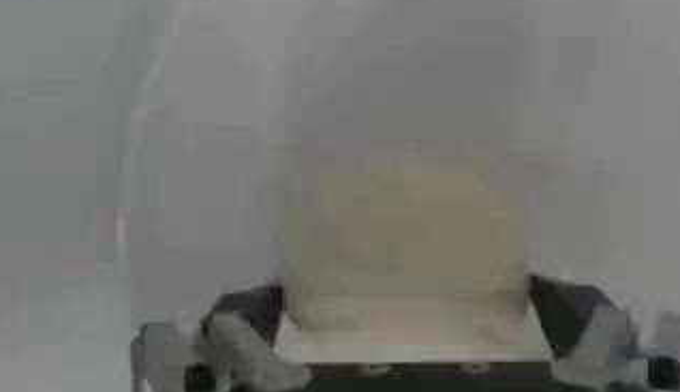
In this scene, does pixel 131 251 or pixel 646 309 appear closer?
pixel 131 251

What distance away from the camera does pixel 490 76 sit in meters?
0.23

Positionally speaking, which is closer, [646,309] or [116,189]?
[116,189]

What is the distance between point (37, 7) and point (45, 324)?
9.7 centimetres

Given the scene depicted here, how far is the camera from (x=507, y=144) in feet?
0.76

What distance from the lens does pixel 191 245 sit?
0.22 metres

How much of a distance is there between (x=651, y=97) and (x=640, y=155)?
20 mm

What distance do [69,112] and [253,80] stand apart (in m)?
0.06

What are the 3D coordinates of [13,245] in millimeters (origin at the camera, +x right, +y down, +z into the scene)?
(-100, 15, 220)

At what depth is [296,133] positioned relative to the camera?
22.1 centimetres

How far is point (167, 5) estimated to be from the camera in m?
0.22

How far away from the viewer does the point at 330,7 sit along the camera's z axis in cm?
21.5

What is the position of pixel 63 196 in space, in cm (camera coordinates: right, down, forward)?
(-8.5, 0.0, 22.0)

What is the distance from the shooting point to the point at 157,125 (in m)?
0.21

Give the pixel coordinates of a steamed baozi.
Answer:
(403,232)

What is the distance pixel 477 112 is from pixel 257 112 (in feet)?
0.24

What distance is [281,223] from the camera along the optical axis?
225 millimetres
